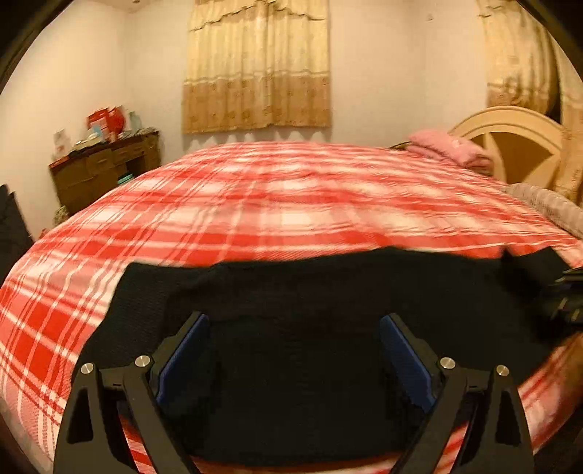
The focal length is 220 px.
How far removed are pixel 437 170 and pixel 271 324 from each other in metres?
0.974

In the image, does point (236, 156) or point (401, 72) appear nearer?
point (236, 156)

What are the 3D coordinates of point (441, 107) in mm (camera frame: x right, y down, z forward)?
(1377, -1365, 1472)

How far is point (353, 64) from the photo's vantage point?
1.687 m

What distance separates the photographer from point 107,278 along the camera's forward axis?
17.0cm

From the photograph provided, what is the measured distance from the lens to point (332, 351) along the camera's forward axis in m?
0.129

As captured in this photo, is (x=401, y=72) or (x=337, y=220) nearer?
(x=337, y=220)

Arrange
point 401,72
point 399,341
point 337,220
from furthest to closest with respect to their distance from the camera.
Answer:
point 401,72, point 337,220, point 399,341

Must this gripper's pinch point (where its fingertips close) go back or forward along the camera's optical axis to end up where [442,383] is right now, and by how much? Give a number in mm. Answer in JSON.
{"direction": "back", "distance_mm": 74}

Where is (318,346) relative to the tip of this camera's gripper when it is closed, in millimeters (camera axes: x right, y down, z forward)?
(15, 24, 1)

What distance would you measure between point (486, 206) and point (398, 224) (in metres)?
0.387

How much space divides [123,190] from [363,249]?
516mm

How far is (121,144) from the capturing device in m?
1.412

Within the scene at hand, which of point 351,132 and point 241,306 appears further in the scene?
point 351,132

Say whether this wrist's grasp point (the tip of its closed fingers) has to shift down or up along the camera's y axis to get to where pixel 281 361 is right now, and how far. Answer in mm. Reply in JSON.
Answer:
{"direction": "down", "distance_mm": 29}

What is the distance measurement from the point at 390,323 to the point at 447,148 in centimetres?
146.0

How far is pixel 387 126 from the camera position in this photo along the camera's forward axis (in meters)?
2.031

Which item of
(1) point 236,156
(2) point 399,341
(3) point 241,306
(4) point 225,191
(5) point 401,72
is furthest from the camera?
(5) point 401,72

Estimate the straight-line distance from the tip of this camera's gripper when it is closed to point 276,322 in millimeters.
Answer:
23

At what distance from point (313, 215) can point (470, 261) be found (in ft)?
0.714

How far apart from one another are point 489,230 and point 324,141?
217.3cm

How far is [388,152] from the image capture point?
113.4 cm

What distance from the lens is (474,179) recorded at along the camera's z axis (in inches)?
29.97

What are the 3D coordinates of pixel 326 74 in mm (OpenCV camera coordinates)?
(317, -1762, 1732)

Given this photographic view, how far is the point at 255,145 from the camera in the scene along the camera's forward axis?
1117 mm

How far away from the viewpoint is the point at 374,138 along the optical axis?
211.7 centimetres

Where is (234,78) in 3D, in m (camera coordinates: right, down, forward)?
(-0.598, -1.727, 1.703)
